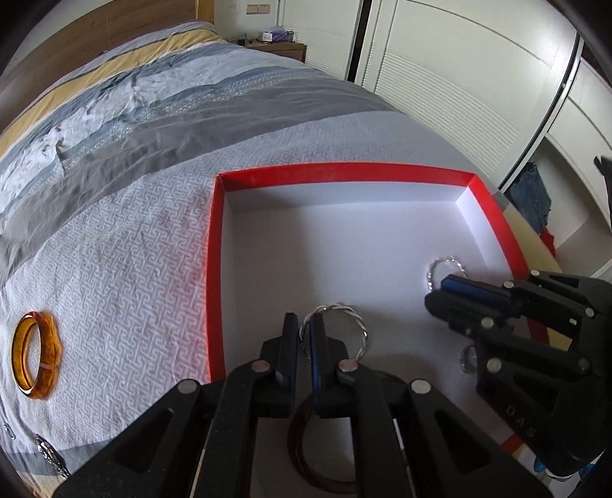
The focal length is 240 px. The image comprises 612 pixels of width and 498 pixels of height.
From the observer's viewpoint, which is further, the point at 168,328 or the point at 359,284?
the point at 359,284

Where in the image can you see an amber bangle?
(35, 354)

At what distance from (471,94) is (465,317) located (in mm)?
930

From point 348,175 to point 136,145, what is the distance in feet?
0.767

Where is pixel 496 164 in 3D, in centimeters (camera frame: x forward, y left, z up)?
(63.1, -71.2, 32.2)

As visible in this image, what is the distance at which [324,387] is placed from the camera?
7.0 centimetres

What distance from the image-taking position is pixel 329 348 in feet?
0.295

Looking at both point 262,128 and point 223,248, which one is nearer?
point 223,248

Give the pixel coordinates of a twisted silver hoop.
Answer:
(355, 322)

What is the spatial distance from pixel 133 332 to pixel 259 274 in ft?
0.282

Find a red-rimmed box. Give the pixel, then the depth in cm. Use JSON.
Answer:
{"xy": [213, 268], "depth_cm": 10.3}

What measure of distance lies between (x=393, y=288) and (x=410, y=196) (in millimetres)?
78

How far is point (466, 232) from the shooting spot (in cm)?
17.0

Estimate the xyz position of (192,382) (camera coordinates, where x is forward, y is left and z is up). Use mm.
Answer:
(65, 39, -45)

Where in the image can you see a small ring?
(468, 358)

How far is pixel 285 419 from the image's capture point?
0.096 meters

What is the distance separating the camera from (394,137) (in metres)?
0.239

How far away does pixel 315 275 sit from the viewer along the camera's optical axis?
13.8 centimetres

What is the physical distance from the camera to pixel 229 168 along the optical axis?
178mm

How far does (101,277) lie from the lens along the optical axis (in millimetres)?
117

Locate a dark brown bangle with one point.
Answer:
[303, 445]

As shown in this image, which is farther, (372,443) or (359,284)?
(359,284)
